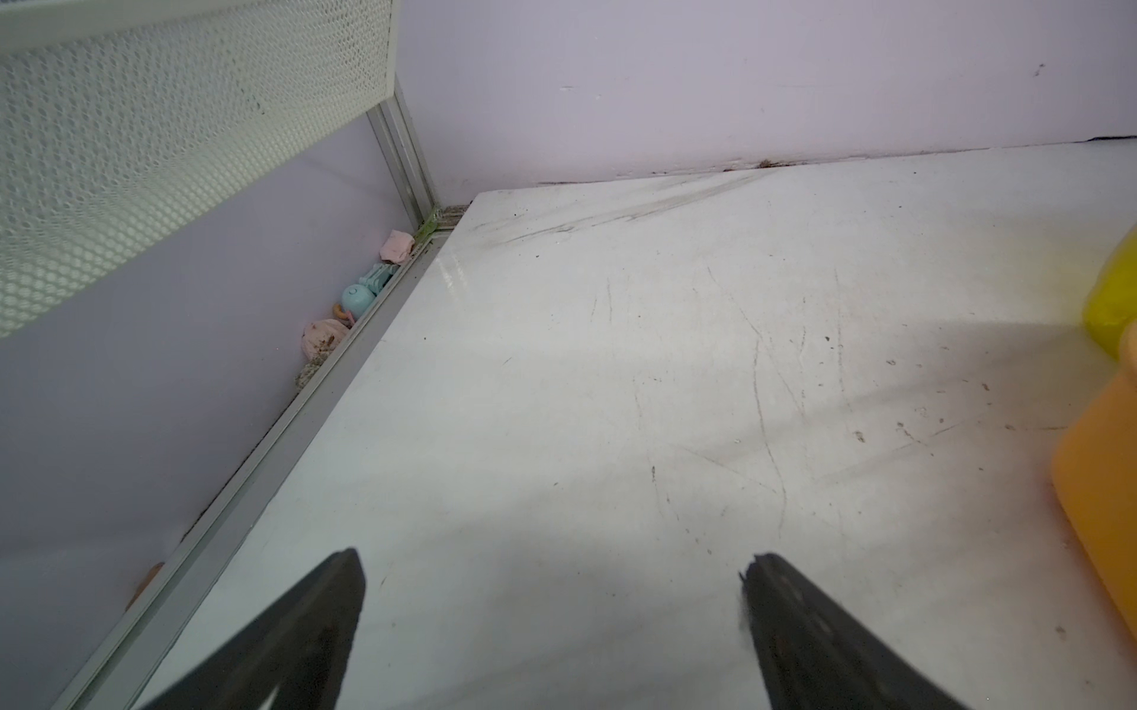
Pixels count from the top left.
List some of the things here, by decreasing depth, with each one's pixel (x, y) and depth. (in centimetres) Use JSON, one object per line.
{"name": "pink toy", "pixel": [398, 246], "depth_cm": 43.8}
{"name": "light blue toy", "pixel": [381, 273], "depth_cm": 41.4}
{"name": "light blue toy", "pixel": [356, 299], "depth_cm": 37.7}
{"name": "pink toy", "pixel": [323, 336], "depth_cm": 35.6}

